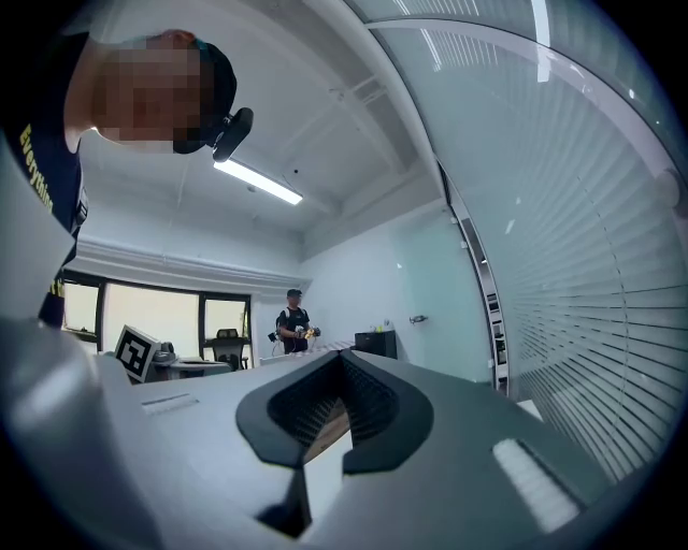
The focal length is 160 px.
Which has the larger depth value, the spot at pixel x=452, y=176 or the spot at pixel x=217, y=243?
spot at pixel x=217, y=243
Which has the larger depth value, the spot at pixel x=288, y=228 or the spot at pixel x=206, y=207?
spot at pixel x=288, y=228
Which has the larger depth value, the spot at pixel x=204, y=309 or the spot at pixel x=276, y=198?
spot at pixel x=276, y=198
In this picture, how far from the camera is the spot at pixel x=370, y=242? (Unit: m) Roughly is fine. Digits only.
2.6
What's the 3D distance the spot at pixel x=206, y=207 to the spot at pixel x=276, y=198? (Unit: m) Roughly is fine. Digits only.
1.3
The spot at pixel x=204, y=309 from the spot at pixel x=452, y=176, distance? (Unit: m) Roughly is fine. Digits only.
3.7
